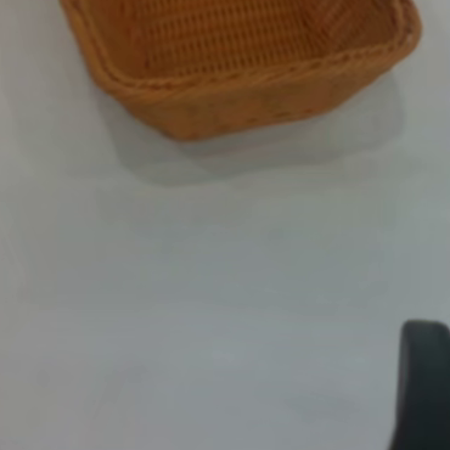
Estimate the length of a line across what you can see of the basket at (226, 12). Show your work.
True size ≈ 20.7 cm
Edges: (68, 15), (417, 15)
Size in pixels = 417 - 68 = 349 px
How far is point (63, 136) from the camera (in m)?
0.492
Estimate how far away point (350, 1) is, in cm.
50.2
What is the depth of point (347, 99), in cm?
49.2
